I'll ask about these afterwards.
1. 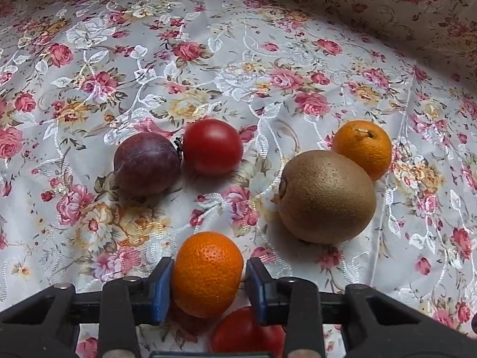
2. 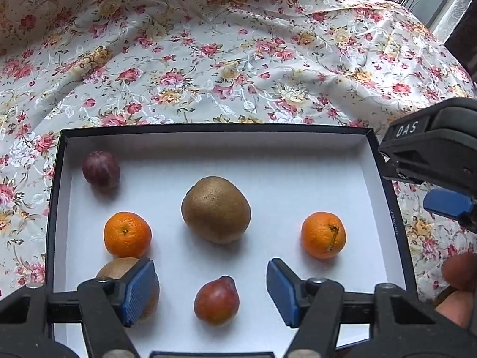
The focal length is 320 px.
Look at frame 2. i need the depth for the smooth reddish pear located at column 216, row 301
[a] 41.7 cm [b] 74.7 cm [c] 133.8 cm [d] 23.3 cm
[d]

